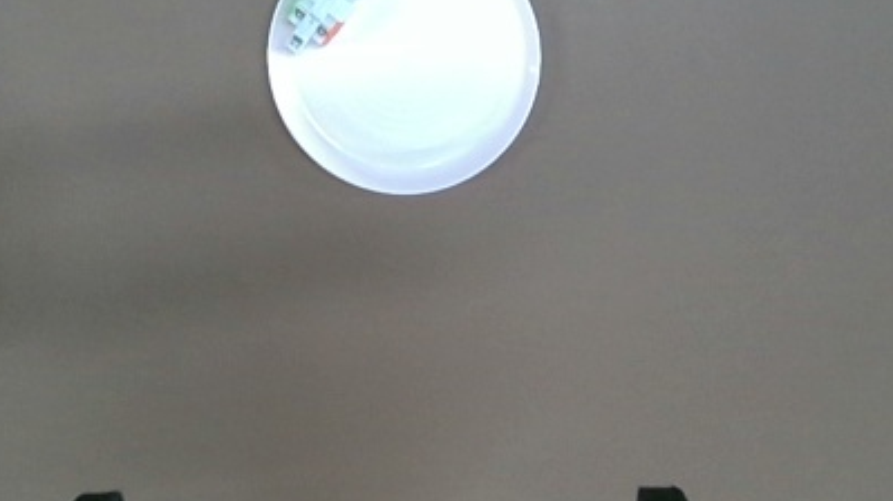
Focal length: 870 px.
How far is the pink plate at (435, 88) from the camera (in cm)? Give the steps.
Real size ≈ 18.6 cm
Edge pixels: (267, 58), (540, 58)
Apparent size = 540 − 267 = 273 px
Distance = focal length × real size / apparent size = 870 × 18.6 / 273 = 59.3 cm
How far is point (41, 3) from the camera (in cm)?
59.0
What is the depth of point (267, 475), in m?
0.672
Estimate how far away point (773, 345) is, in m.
0.658
